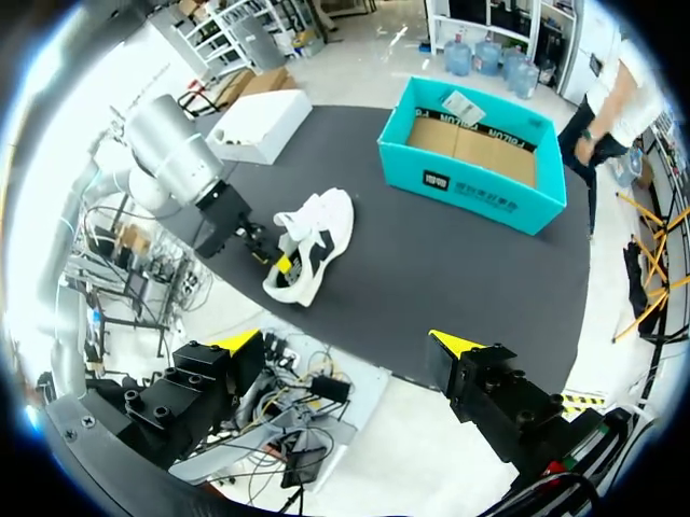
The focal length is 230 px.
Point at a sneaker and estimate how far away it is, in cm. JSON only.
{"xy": [317, 234], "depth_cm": 46.8}
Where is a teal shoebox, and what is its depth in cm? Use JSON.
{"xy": [494, 167], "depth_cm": 48.4}
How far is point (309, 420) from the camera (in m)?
0.880
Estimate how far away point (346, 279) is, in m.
0.512
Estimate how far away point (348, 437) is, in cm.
81.5
